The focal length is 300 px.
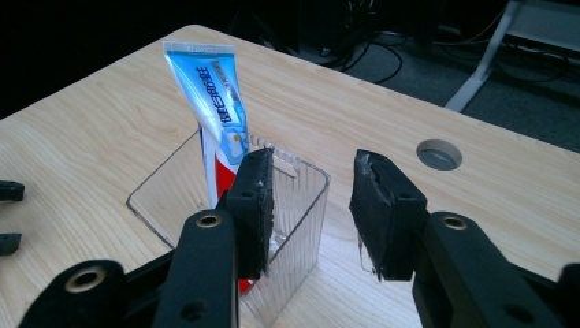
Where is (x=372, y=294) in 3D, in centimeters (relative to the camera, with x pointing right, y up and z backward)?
(6.9, -10.9, -24.7)

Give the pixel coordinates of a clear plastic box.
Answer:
(294, 205)

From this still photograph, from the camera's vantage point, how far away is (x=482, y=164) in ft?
1.074

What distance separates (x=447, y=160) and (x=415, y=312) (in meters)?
0.184

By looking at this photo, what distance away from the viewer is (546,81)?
1.418 meters

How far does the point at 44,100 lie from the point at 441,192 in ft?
1.922

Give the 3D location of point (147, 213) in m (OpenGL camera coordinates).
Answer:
(-0.100, -0.035, -0.209)

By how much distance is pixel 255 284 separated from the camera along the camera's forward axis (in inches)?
6.25

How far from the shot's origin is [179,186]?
23.0 cm

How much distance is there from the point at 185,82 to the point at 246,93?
10.17 inches

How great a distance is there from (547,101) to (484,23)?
1.671 ft

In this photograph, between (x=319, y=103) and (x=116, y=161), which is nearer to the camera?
(x=116, y=161)

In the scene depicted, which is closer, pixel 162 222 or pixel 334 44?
pixel 162 222

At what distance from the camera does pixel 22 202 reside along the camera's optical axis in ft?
1.111

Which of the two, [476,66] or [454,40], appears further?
[454,40]

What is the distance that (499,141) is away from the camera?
1.139 ft

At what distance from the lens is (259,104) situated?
1.386ft

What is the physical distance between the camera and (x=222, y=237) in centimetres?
6.5
